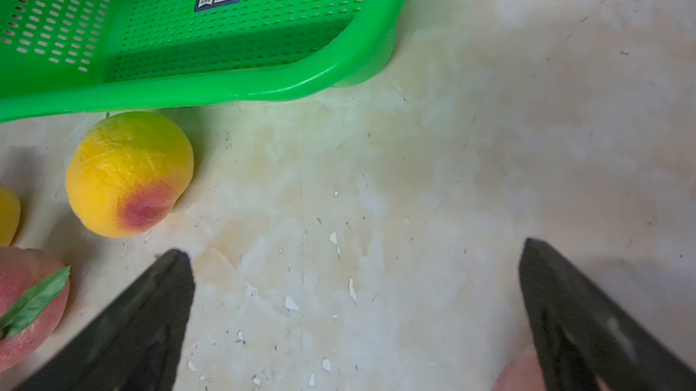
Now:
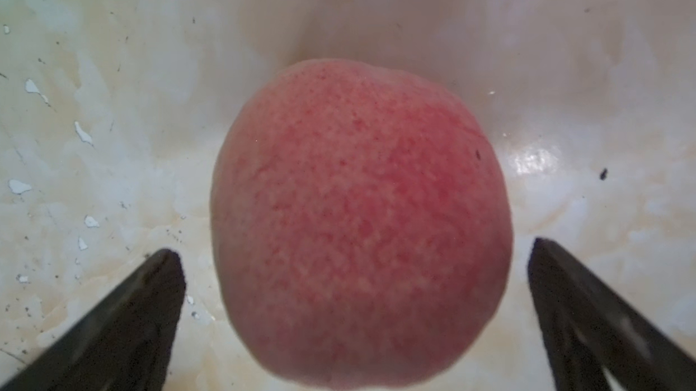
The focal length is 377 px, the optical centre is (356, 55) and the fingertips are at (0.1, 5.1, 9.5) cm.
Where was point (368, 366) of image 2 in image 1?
out of view
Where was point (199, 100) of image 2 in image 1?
[448, 315]
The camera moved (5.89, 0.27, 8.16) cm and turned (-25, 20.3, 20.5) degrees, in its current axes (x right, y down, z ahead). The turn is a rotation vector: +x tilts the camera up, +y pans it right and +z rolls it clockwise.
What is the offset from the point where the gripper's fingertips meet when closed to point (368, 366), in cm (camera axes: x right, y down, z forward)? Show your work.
In image 1: out of view, so can't triangulate
Estimated depth ≈ 7.7 cm
Right of the camera ≈ 0.3 cm
Down from the camera ≈ 6.0 cm
Offset = (right, down, depth) − fingertips = (0.3, 6.0, 7.7) − (0.1, 5.1, 9.5) = (0.2, 0.9, -1.8) cm
Would closing now pinch that exact spot? yes
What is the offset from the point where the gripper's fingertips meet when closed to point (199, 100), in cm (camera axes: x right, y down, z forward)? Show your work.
In image 1: (448, 315)
Lens distortion: small
Without the rotation = (448, 315) rotated by (25, -20.3, -20.5) degrees = (352, 98)
Disparity in x = 352 − 199 = 153 px
Pixels from centre = 352 − 356 = -4 px
Depth = (focal length × move right − pixels from centre × move ahead) ÷ disparity = (377 × 5.89 − (-4) × 8.16) ÷ 153 = (2220.53 − (-32.64)) ÷ 153 = 2253.17 ÷ 153 = 14.7 cm
Right of the camera = (x − centre x) × depth ÷ focal length = (199 − 356) × 14.7 ÷ 377 = -6.1 cm
Down from the camera = (y − centre y) × depth ÷ focal length = (100 − 55) × 14.7 ÷ 377 = 1.8 cm
Offset = (right, down, depth) − fingertips = (-6.1, 1.8, 14.7) − (0.1, 5.1, 9.5) = (-6.2, -3.3, 5.2) cm
Would closing now pinch that exact spot? no
